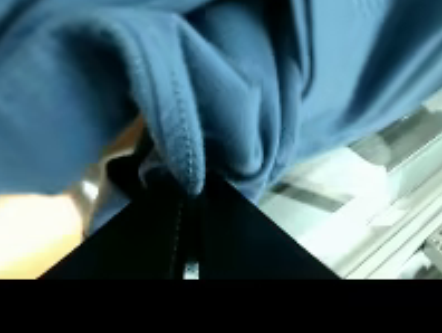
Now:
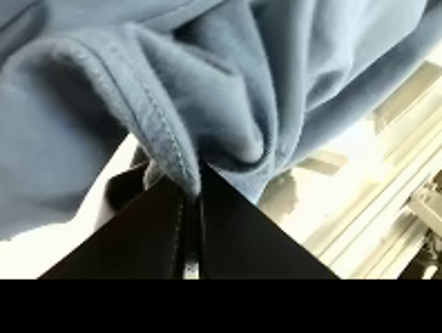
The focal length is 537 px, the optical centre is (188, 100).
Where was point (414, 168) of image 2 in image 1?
[428, 213]
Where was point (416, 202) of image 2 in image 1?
[431, 248]
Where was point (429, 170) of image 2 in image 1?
out of view
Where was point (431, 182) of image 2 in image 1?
out of view
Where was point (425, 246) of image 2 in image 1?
out of view
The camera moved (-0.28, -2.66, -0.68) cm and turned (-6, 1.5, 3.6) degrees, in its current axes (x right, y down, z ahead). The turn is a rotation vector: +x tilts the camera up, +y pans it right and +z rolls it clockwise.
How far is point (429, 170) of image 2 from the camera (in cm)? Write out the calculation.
Same point in image 1: out of view, so can't triangulate
Depth ≈ 54.1 cm
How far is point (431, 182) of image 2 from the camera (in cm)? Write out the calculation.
Same point in image 1: out of view, so can't triangulate
Depth ≈ 54.4 cm
